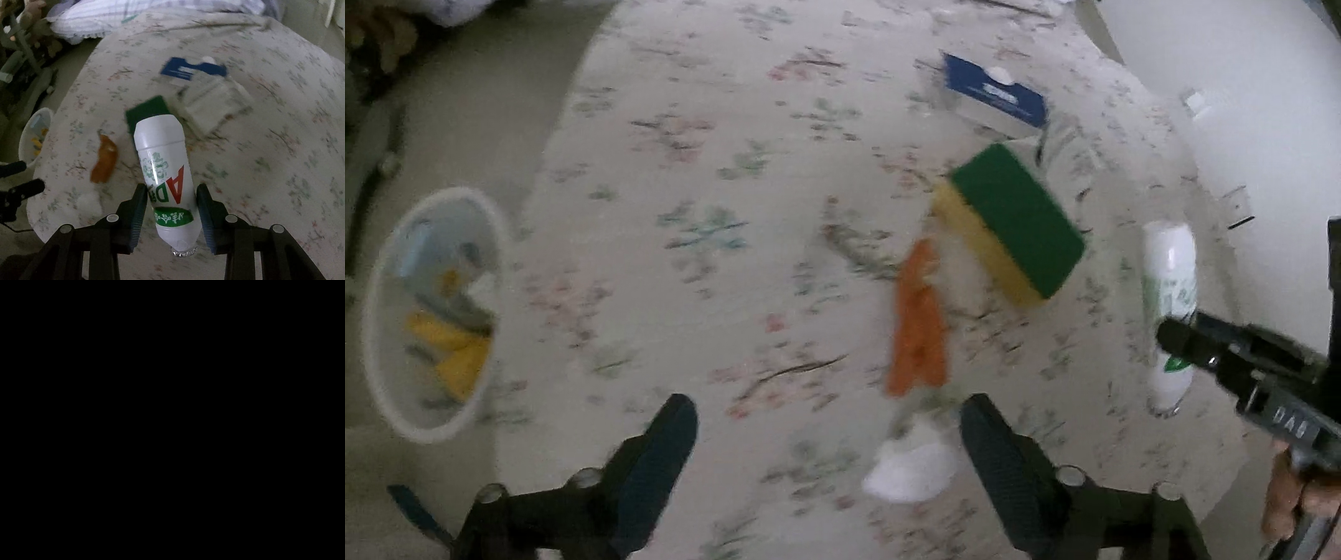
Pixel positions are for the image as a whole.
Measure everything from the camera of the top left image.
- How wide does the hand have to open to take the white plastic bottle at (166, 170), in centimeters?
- roughly 2.7 cm
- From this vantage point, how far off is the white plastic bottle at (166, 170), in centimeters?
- roughly 8.8 cm
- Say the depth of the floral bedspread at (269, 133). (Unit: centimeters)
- roughly 19.4 cm
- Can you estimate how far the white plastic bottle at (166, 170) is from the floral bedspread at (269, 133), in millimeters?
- roughly 175 mm
